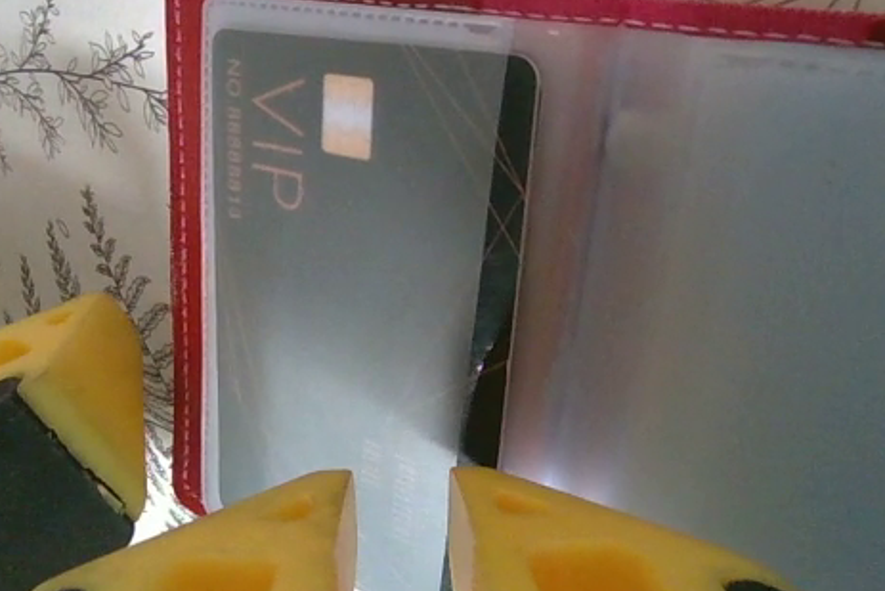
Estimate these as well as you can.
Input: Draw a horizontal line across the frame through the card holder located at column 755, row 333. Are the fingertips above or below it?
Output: Below.
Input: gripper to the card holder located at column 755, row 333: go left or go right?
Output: Right.
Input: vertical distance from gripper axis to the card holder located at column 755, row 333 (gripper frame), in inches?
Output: 1.1 inches up.
